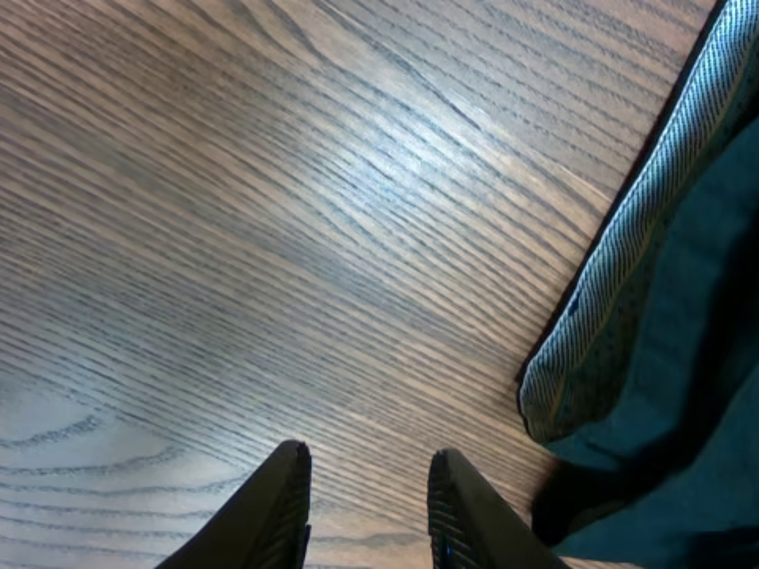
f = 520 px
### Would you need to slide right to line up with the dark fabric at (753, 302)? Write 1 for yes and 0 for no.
1

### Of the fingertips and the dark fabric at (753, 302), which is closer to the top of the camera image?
The dark fabric at (753, 302) is nearer the top of the camera image than the fingertips.

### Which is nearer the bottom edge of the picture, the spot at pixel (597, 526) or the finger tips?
The spot at pixel (597, 526) is nearer the bottom of the picture than the finger tips.

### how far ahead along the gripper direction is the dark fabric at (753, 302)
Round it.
Something like 5 inches.

